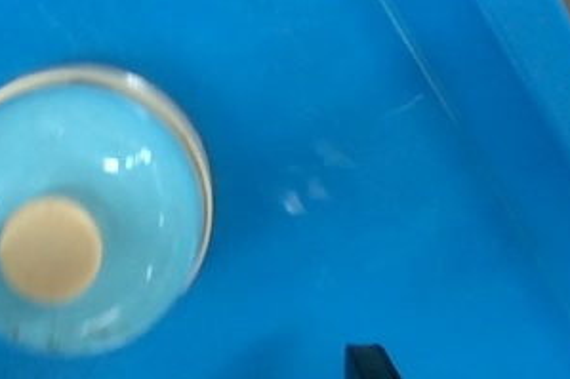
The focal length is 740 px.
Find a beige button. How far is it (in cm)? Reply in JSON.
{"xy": [50, 246], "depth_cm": 14.1}
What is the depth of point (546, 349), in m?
0.188
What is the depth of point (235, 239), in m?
0.186
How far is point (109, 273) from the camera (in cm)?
14.8
